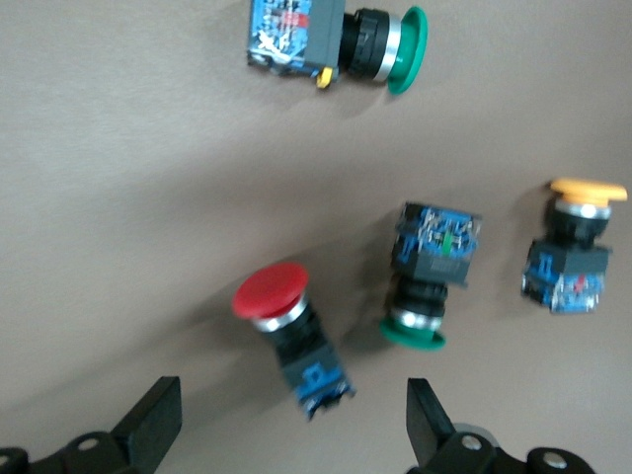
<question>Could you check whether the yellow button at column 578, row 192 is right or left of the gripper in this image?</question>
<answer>Right.</answer>
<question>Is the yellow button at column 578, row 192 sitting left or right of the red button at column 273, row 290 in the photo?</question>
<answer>Right.</answer>
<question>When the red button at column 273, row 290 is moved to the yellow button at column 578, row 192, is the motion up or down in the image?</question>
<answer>Up.</answer>
